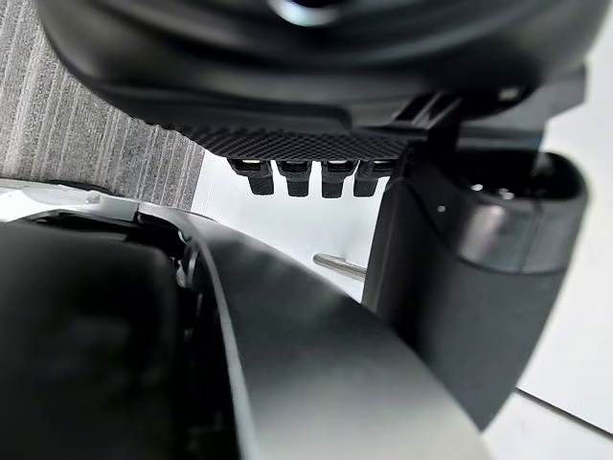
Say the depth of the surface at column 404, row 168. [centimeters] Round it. around 7 cm
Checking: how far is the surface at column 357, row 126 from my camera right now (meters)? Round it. around 0.06 m
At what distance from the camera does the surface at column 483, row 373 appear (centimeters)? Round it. around 6 cm
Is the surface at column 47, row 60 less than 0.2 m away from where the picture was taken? no
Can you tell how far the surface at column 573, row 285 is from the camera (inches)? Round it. around 5 in
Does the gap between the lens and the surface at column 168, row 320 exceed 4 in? no
